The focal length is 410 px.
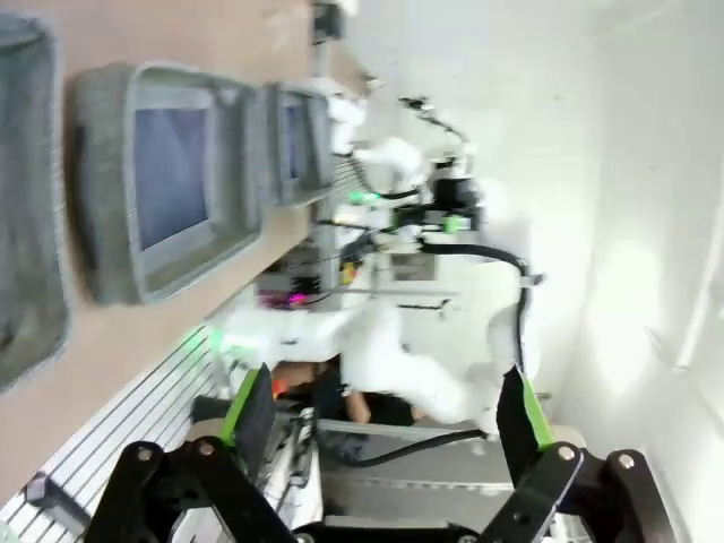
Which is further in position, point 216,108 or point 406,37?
point 406,37

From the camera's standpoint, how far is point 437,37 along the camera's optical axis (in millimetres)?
2655

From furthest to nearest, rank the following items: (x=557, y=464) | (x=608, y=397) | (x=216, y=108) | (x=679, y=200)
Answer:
(x=608, y=397) → (x=679, y=200) → (x=216, y=108) → (x=557, y=464)

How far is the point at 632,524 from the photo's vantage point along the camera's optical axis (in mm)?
69

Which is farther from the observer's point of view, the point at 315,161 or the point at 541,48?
the point at 541,48

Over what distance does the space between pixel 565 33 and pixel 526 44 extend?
366 mm

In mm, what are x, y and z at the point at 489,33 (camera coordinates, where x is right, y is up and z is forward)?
(1016, 1864, 2600)

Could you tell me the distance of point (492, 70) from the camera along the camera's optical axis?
2.694 m

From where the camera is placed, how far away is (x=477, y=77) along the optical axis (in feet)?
8.935

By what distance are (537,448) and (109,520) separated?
110 millimetres

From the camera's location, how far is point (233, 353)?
0.887 metres

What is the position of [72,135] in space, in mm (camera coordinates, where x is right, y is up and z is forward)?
(-264, 136, 305)

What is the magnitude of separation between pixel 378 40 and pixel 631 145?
1981 mm

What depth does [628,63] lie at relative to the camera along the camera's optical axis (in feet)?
7.198

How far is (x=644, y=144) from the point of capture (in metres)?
2.130

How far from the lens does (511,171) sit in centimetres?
289.8

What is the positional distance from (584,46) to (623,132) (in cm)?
80.5

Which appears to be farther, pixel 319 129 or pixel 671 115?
pixel 671 115

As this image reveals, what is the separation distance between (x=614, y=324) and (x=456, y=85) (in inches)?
81.75

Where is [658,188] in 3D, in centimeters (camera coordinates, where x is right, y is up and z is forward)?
(186.4, 56.5, 198.9)

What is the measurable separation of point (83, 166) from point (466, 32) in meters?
3.096

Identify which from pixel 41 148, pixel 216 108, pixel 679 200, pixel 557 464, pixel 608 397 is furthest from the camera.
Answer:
pixel 608 397

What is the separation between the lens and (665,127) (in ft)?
6.106
